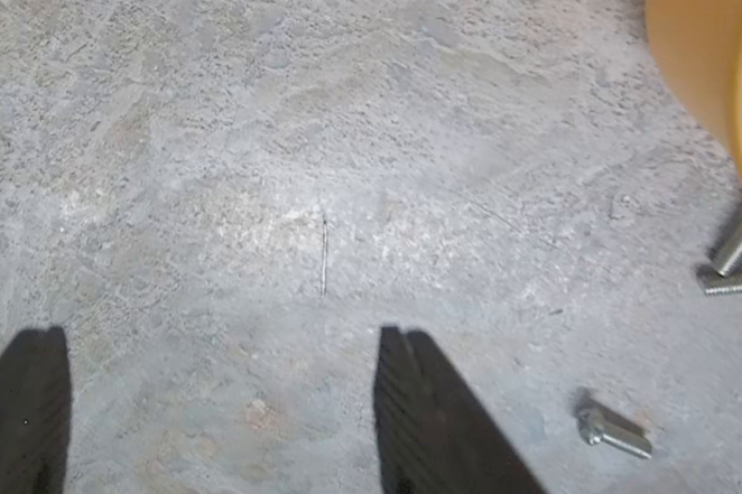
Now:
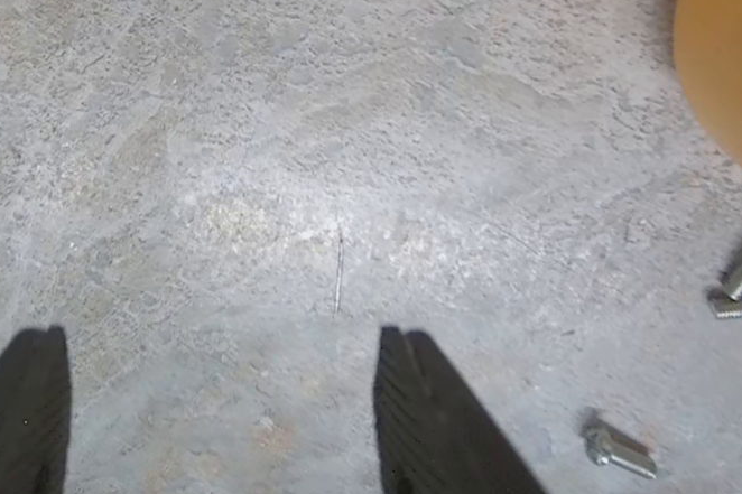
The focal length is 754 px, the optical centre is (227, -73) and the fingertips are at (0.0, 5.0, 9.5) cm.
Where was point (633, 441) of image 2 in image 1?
[627, 421]
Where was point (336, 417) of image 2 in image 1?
[327, 398]
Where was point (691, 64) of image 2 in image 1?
[663, 38]
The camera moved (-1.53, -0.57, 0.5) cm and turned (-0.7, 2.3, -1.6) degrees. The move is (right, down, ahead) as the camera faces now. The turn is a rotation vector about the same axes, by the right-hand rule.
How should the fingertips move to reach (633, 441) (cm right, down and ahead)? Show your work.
Same point in image 1: (627, 421)
Lens distortion: small
Corrected for the turn = (627, 421) rotated by (0.7, -2.3, 1.6) degrees = (573, 409)
Parallax in x = 573 - 633 = -60 px
Pixels from centre = 573 - 227 = 346 px
Depth = (focal length * move right - pixels from centre * move ahead) / parallax = (754 * (-1.53) - 346 * 0.5) / (-60) = (-1153.62 - 173) / (-60) = -1326.62 / (-60) = 22.1 cm
Right of the camera ≈ 12.0 cm
Down from the camera ≈ 14.2 cm
Offset = (right, down, depth) - fingertips = (12.0, 14.2, 22.1) - (0.0, 5.0, 9.5) = (12.0, 9.2, 12.6) cm
Would the fingertips close on that exact spot? no
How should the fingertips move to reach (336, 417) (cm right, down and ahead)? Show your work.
Same point in image 1: (327, 398)
Lens distortion: small
Corrected for the turn = (327, 398) rotated by (0.7, -2.3, 1.6) degrees = (283, 386)
Parallax in x = 283 - 336 = -53 px
Pixels from centre = 283 - 227 = 56 px
Depth = (focal length * move right - pixels from centre * move ahead) / parallax = (754 * (-1.53) - 56 * 0.5) / (-53) = (-1153.62 - 28) / (-53) = -1181.62 / (-53) = 22.3 cm
Right of the camera ≈ 3.3 cm
Down from the camera ≈ 13.6 cm
Offset = (right, down, depth) - fingertips = (3.3, 13.6, 22.3) - (0.0, 5.0, 9.5) = (3.3, 8.6, 12.8) cm
Would the fingertips close on that exact spot? no
